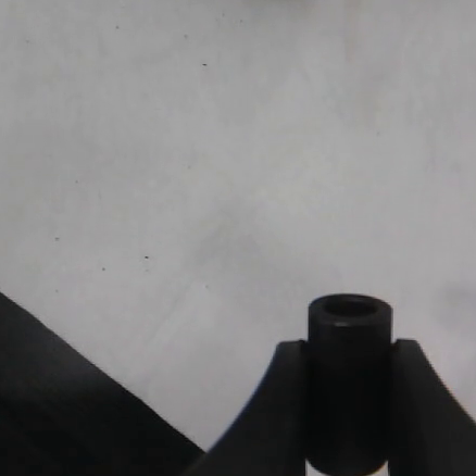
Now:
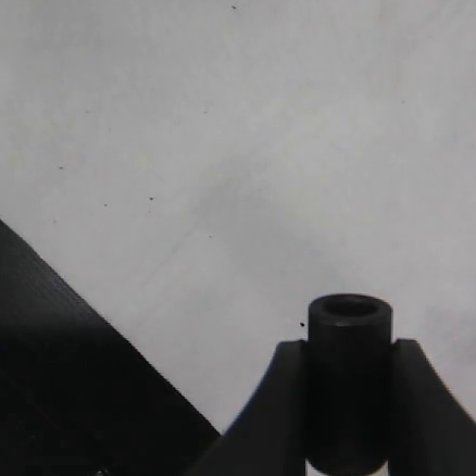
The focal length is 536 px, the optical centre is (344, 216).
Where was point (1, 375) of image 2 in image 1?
[21, 446]
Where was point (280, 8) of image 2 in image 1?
[248, 60]
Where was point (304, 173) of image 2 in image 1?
[290, 213]
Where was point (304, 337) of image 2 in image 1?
on the gripper
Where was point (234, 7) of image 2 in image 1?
[204, 64]
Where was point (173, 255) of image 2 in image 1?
[173, 309]
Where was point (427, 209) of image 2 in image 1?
[413, 234]
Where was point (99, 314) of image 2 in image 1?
[108, 375]
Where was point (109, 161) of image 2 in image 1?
[102, 225]
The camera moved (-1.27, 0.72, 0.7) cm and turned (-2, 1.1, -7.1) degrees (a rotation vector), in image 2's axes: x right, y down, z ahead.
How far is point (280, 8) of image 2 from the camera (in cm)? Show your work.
Match in image 1: (248, 60)
Lens distortion: small
With the camera's turn undone = (248, 60) rotated by (2, -1.1, 7.1) degrees = (258, 27)
Shift in x = 258 - 280 = -22 px
Pixels from centre = 258 - 344 = -86 px
Depth = (focal length · move right - pixels from centre · move ahead) / shift = (536 · (-1.27) - (-86) · 0.7) / (-22) = (-680.72 - (-60.2)) / (-22) = -620.52 / (-22) = 28.2 cm
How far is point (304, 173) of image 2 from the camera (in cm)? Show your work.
Match in image 1: (290, 213)
Lens distortion: small
With the camera's turn undone = (290, 213) rotated by (2, -1.1, 7.1) degrees = (281, 187)
Shift in x = 281 - 304 = -23 px
Pixels from centre = 281 - 344 = -63 px
Depth = (focal length · move right - pixels from centre · move ahead) / shift = (536 · (-1.27) - (-63) · 0.7) / (-23) = (-680.72 - (-44.1)) / (-23) = -636.62 / (-23) = 27.7 cm
